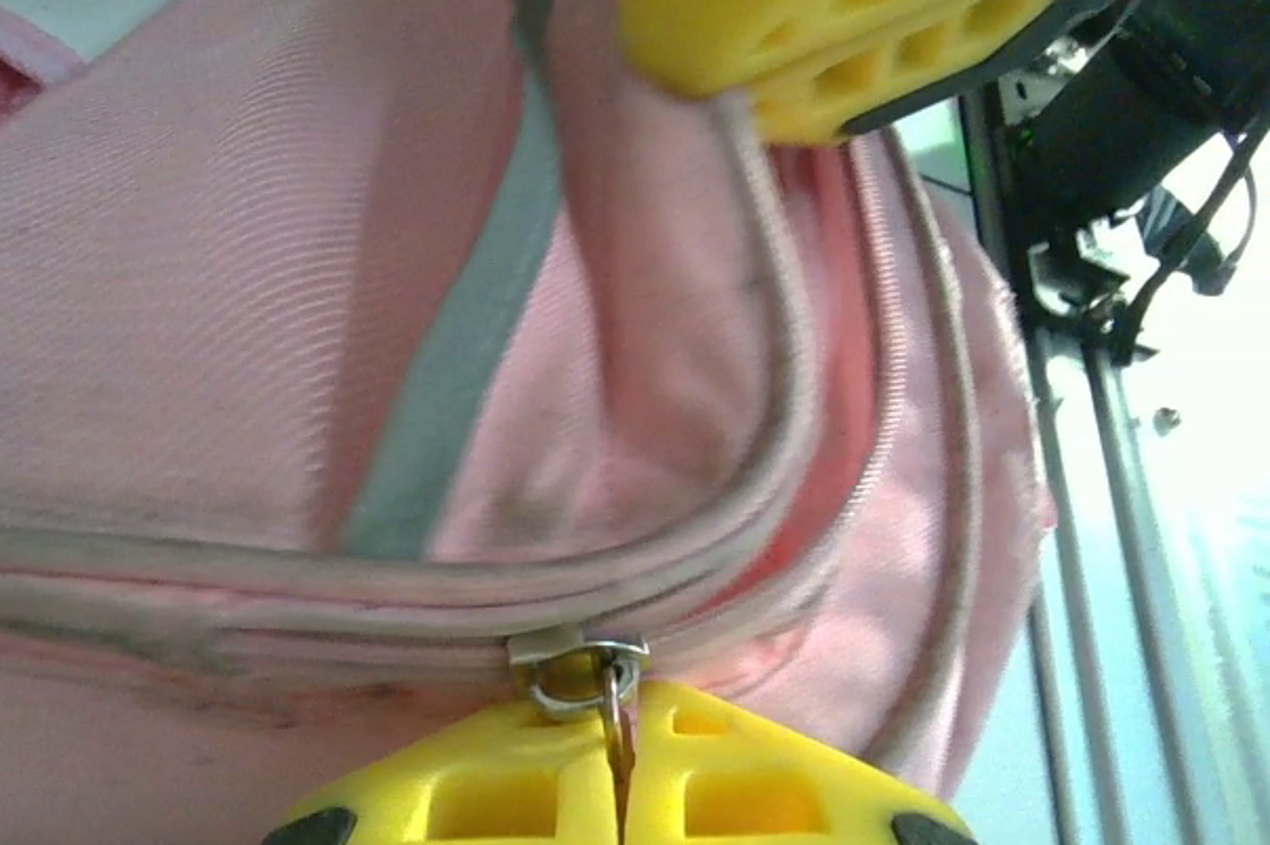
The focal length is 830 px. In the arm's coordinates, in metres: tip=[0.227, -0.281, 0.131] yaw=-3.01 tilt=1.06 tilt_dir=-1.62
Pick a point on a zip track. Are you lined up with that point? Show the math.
Zip track: pixel (415, 646)
Where the gripper would land if it went straight down: (451, 841)
Offset right in the picture ≈ -0.023 m
Offset up in the picture ≈ 0.006 m
Picture right, in the arm's axes = (cos(yaw), sin(yaw)) = (cos(-3.01), sin(-3.01)) = (-0.991, -0.131)
Picture up, in the arm's axes = (-sin(yaw), cos(yaw)) = (0.131, -0.991)
Move = offset right · picture right + offset up · picture up = -0.023 · (-0.991, -0.131) + 0.006 · (0.131, -0.991) = (0.024, -0.003) m
Target = tip + move = (0.227, -0.281) + (0.024, -0.003) = (0.251, -0.284) m
Length of the move = √(0.024² + (-0.003)²) = 0.024 m
Lined up (within 0.02 m)? 0.024 ≥ 0.02, so no
